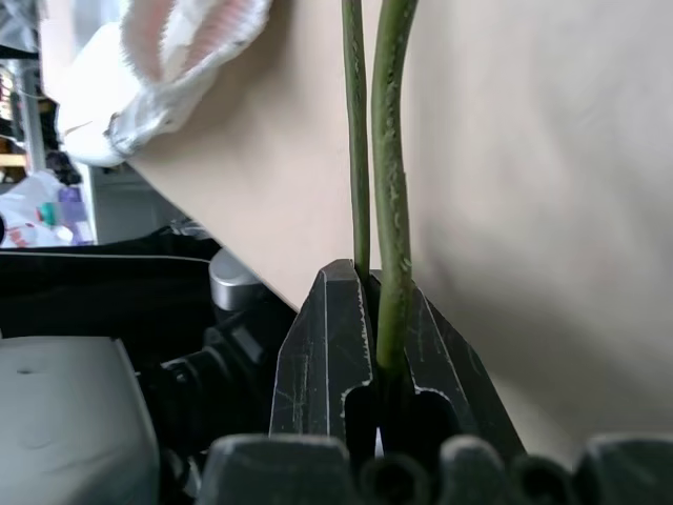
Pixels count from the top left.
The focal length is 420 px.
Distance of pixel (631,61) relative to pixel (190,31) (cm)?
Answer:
12.8 centimeters
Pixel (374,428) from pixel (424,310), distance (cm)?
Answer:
2.3 centimeters
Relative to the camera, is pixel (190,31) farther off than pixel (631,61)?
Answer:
Yes
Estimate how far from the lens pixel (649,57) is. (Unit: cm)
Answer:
7.2 centimeters
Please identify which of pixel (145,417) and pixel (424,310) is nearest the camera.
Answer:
Pixel (424,310)
